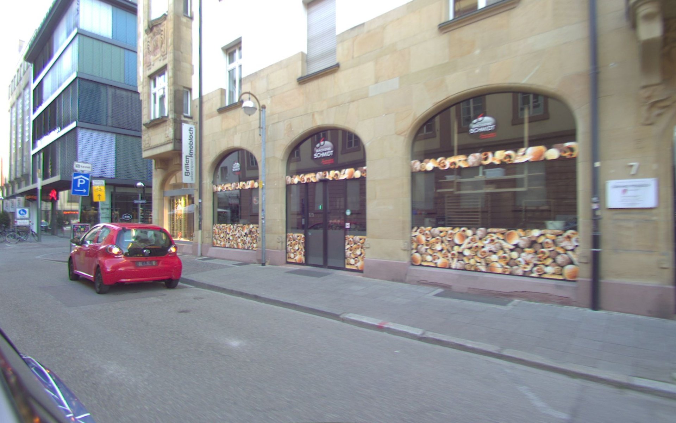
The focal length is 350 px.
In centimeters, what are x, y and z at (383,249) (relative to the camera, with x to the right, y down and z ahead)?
(113, 83, 779)

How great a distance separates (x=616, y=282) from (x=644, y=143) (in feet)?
6.42

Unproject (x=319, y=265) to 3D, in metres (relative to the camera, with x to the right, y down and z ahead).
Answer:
(-0.37, 1.46, 9.53)

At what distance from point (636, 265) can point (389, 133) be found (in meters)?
4.76

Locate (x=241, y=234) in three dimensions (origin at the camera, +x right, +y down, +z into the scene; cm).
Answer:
(-305, 79, 1168)

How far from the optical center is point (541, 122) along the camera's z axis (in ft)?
28.3

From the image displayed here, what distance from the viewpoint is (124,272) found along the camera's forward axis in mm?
7134

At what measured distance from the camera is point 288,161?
10445 mm

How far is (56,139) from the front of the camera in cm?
2693

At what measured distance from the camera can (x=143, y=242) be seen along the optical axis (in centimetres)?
831

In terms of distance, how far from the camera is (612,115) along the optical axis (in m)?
5.18

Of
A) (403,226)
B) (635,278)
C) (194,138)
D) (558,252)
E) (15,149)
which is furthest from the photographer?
(15,149)

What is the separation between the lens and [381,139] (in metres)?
7.81

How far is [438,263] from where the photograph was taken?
23.3 feet

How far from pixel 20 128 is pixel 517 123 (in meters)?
53.8

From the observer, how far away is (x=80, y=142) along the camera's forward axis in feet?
78.0

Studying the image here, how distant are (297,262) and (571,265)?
6446 mm

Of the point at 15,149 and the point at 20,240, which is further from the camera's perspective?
the point at 15,149

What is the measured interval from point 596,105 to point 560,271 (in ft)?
8.33

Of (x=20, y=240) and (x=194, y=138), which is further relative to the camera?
(x=20, y=240)

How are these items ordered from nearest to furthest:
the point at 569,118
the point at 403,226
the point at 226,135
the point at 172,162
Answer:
the point at 403,226 → the point at 569,118 → the point at 226,135 → the point at 172,162

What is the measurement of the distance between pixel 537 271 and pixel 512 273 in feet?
1.34

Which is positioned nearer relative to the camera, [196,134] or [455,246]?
[455,246]
